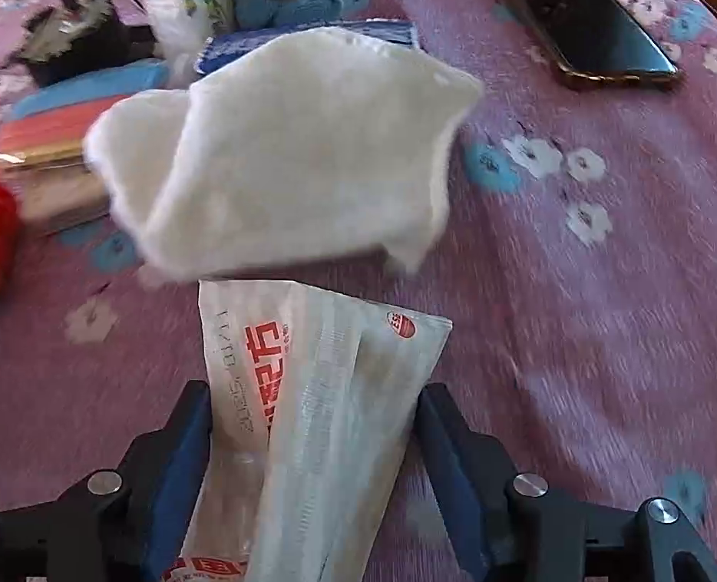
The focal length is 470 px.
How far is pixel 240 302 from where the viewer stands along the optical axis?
0.117 metres

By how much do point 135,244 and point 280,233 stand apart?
3.14 inches

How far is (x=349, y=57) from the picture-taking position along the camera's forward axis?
0.112 m

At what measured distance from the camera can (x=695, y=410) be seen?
0.403ft

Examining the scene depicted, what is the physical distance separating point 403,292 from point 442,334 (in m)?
0.032

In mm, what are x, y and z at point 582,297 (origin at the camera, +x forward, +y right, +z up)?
(145, 75, -3)

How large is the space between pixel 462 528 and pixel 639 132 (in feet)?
0.616

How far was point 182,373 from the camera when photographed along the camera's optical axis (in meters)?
0.143

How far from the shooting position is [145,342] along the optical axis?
0.149m

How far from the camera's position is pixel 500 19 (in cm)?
22.6

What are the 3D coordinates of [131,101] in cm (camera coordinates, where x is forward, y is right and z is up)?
(12.1, -6.7, 5.7)

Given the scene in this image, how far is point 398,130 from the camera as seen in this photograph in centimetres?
12.1

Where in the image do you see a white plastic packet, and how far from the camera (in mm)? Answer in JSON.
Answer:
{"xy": [313, 415], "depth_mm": 102}

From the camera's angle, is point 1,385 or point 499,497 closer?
point 499,497

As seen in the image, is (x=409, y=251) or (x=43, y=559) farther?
(x=409, y=251)

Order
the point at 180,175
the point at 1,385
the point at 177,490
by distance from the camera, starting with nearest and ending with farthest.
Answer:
the point at 177,490
the point at 180,175
the point at 1,385

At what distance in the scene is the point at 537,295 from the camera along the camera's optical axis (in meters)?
0.147

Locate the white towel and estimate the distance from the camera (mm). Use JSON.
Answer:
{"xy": [290, 162], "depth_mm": 117}

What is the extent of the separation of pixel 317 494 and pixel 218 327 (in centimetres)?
4.9
